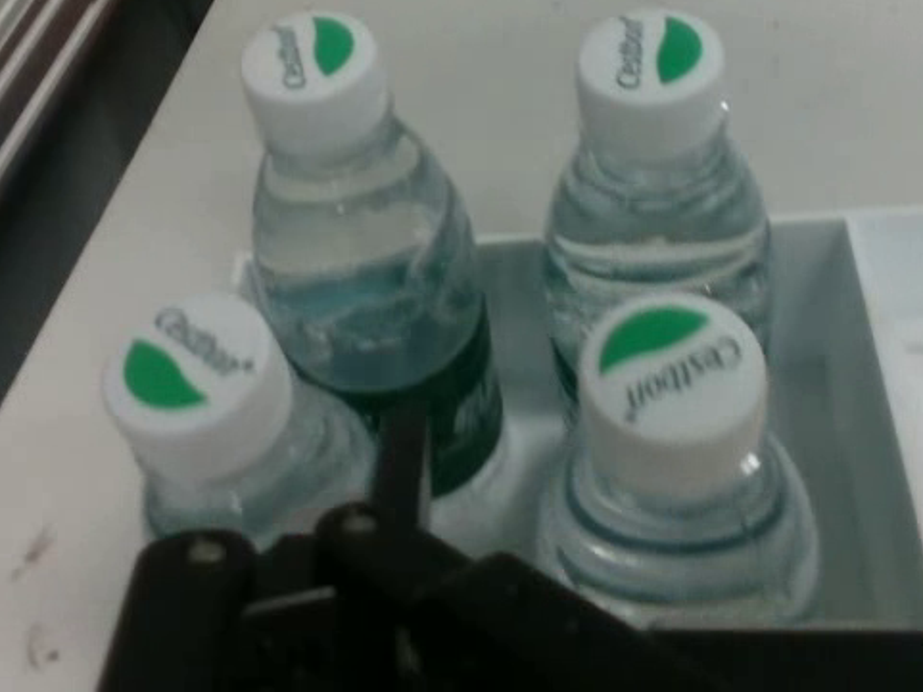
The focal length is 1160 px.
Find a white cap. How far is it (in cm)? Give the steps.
Location: (672, 386)
Opposite edges: (673, 294), (673, 499)
Span in the image = 499 − 294 = 205 px
Real span ≈ 3.6 cm
Depth = focal length × real span / span in the image = 1160 × 3.6 / 205 = 20.4 cm
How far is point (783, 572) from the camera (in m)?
0.223
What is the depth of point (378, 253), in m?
0.283
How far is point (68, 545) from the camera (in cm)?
40.3
